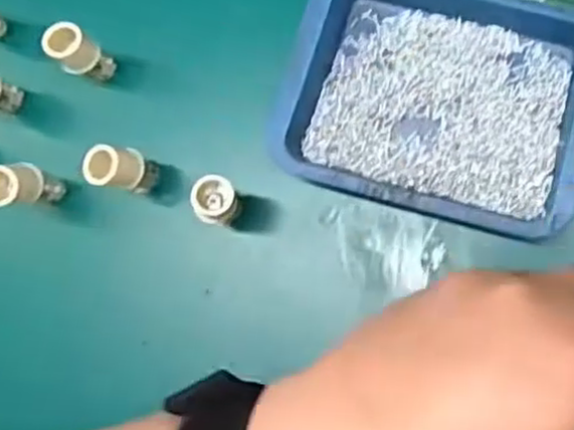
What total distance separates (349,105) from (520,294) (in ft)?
0.61

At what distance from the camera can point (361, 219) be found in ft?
1.16

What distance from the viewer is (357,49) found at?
36.1 cm

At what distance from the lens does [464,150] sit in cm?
33.7

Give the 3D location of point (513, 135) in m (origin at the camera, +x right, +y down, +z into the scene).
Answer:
(0.115, -0.040, 0.330)

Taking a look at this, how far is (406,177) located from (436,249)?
4.0 cm

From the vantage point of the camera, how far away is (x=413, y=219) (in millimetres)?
347

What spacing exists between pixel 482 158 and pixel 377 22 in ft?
0.31

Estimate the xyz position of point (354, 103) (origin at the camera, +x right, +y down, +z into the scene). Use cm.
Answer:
(3.7, -5.9, 35.7)

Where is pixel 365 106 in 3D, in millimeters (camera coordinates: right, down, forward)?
(42, -57, 356)

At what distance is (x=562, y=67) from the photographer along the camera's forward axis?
0.33 metres

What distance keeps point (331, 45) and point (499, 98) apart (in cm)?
9.4

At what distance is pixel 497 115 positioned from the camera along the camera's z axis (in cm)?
33.5

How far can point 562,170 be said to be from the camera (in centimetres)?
30.9

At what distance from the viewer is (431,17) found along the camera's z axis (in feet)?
1.16

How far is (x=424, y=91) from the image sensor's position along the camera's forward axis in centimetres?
34.8

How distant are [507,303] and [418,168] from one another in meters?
0.15
